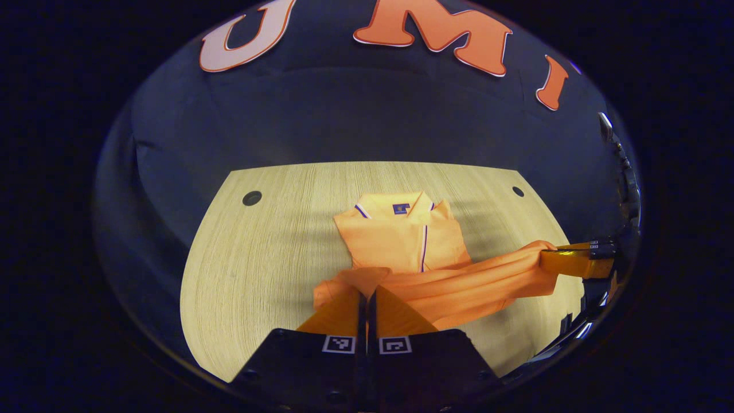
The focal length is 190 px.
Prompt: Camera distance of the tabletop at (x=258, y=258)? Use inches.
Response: Relative to the camera, the tabletop at (x=258, y=258) sits at a depth of 12.2 inches.

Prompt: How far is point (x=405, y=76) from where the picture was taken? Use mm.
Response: The camera sees point (x=405, y=76) at a depth of 274 millimeters.

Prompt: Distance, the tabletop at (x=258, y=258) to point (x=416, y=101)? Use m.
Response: The actual distance between the tabletop at (x=258, y=258) and point (x=416, y=101) is close to 0.500 meters.

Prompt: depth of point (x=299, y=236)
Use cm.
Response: In this image, the depth of point (x=299, y=236) is roughly 36.0 centimeters.

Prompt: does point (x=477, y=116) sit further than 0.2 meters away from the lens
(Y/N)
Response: Y

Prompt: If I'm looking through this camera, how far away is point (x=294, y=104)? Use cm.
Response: The estimated depth of point (x=294, y=104) from the camera is 33.7 centimeters.

